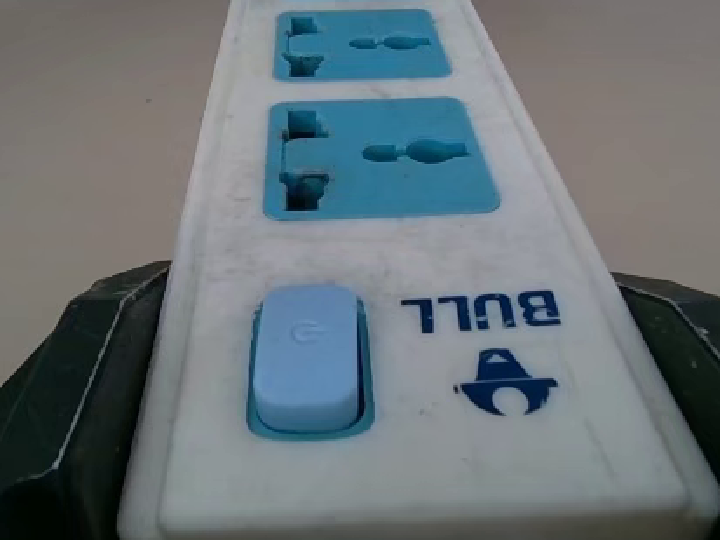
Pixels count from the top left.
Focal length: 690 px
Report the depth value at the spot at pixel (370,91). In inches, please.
4.5

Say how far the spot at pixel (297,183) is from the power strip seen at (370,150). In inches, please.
0.5

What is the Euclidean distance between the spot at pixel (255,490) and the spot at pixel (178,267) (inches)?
1.2

